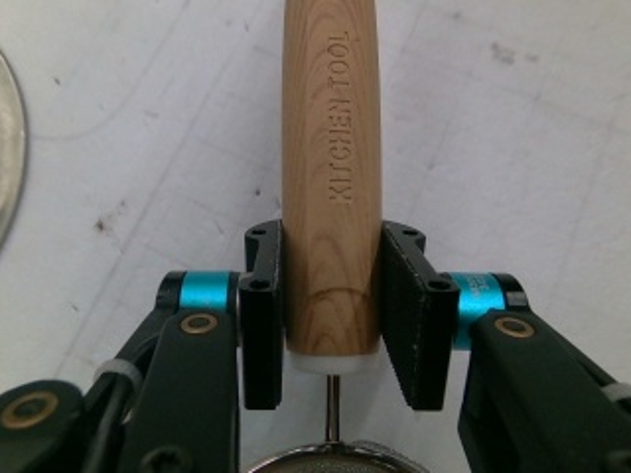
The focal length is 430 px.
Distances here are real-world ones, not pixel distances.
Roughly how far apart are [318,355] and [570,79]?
0.131m

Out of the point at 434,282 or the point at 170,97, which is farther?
the point at 170,97

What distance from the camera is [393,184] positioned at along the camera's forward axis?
0.139 meters

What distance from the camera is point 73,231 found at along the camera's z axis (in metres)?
0.136

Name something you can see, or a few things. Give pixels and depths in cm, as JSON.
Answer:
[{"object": "wooden handle", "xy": [330, 188], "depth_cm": 8.4}]

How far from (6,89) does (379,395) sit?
0.534 ft

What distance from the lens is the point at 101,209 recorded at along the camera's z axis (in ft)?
0.451

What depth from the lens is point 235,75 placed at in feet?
0.486

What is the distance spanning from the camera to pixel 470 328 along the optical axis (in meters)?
0.072

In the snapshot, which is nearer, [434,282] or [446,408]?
[434,282]

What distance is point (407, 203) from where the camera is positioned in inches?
5.43

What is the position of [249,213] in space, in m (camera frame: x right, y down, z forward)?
(-0.021, -0.007, 0.137)

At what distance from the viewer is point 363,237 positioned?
0.084m

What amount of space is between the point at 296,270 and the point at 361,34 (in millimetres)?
51

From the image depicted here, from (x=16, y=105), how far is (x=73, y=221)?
49 millimetres

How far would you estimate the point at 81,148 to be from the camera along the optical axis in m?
0.142

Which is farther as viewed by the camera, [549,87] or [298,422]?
[549,87]

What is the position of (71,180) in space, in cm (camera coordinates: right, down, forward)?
(-8.2, -1.9, 14.0)
